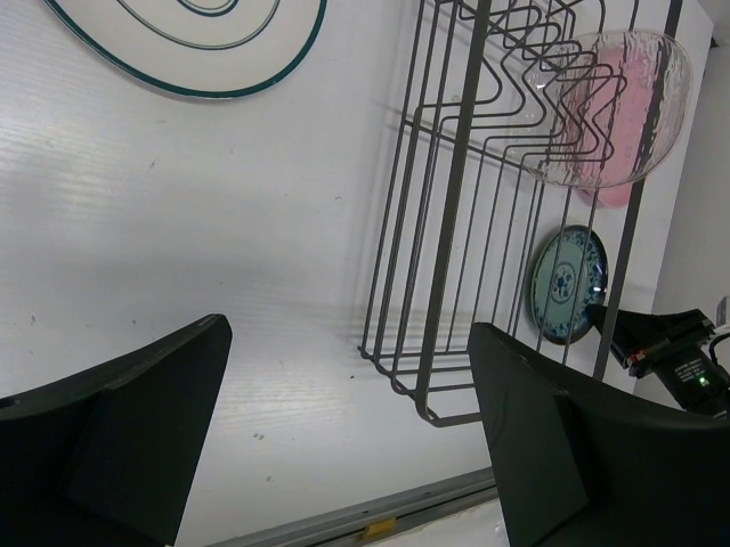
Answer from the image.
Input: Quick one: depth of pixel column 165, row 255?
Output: Approximately 28.2 cm.
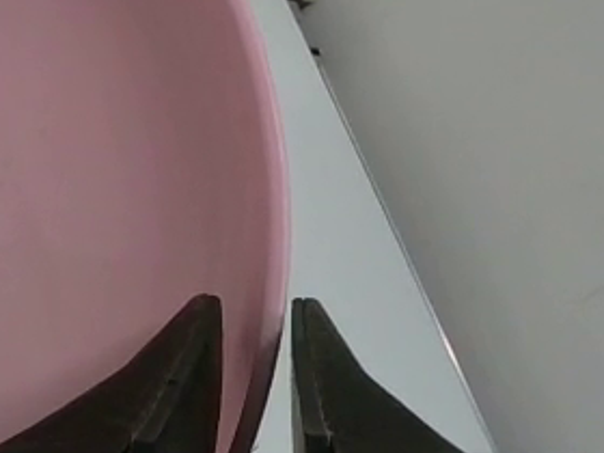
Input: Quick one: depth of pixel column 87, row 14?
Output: Approximately 17.2 cm.
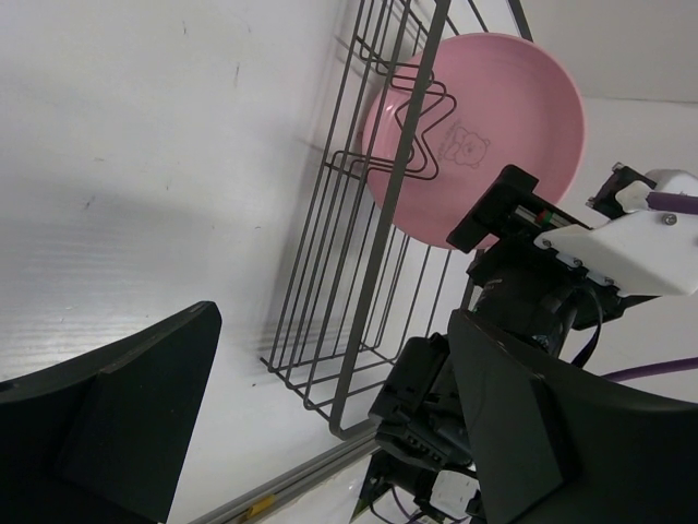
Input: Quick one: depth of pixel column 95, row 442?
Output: Approximately 8.0 cm.
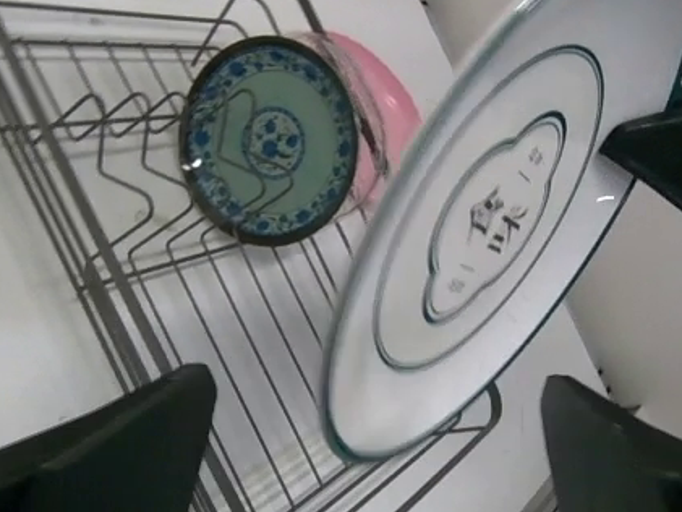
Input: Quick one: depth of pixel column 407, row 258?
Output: Approximately 17.3 cm.
